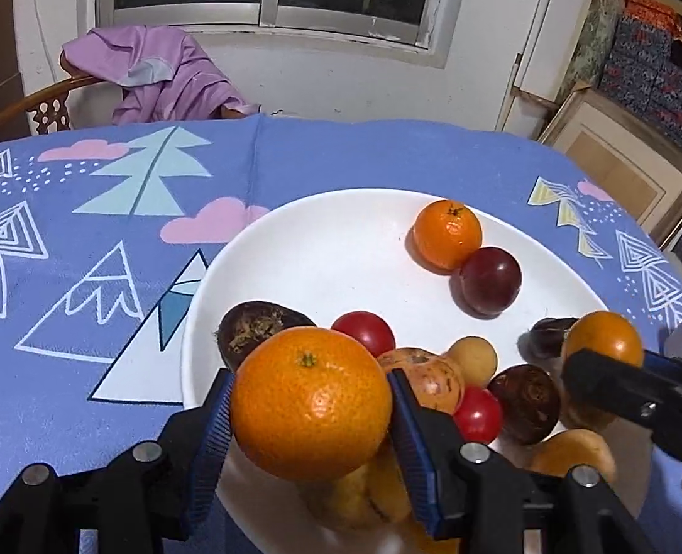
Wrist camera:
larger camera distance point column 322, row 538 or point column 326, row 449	point column 322, row 538
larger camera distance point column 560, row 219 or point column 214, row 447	point column 560, row 219
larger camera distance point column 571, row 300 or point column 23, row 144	point column 23, row 144
